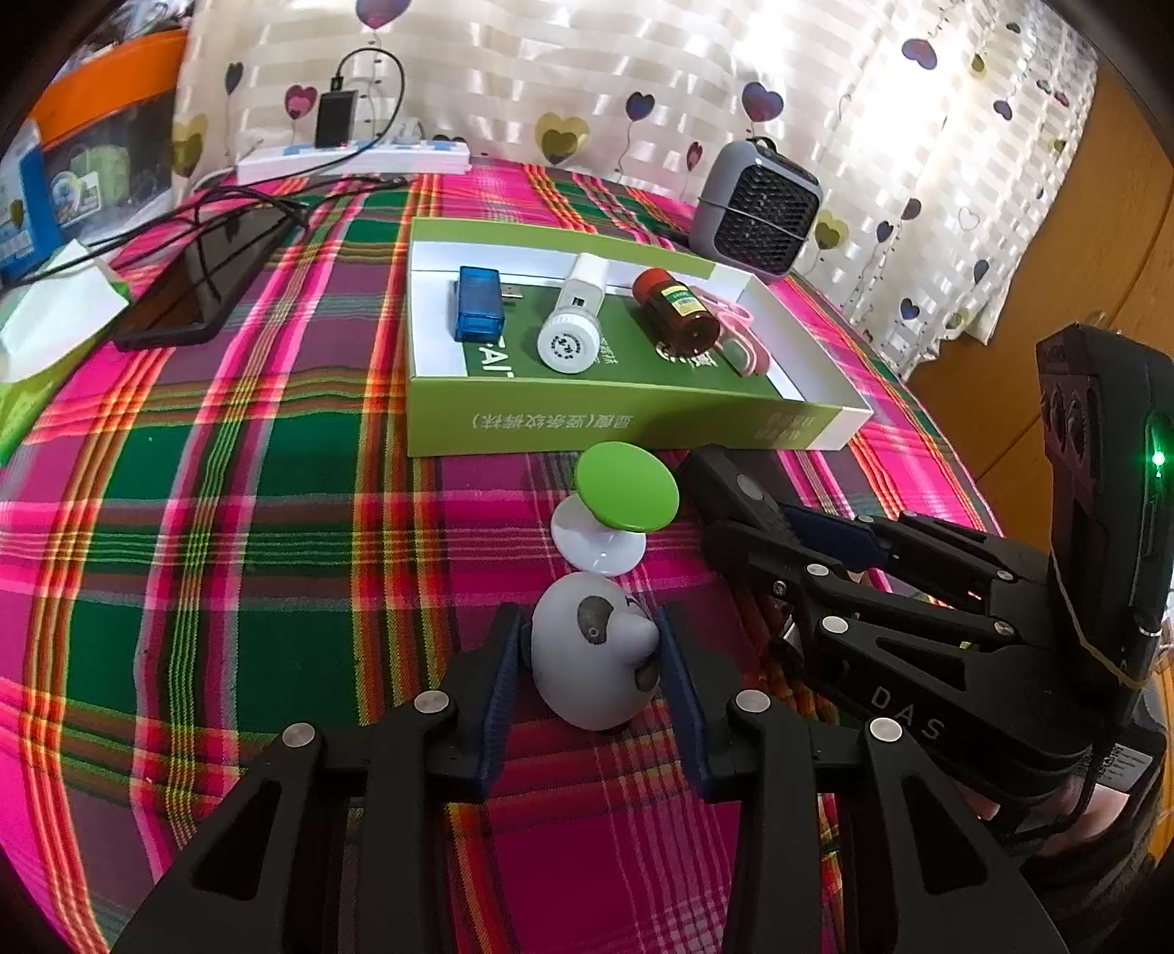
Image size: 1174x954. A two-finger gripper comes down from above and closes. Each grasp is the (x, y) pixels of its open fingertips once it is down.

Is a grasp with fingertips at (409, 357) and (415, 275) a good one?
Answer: No

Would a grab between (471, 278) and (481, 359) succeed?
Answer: Yes

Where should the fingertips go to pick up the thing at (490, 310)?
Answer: [[432, 310], [518, 316]]

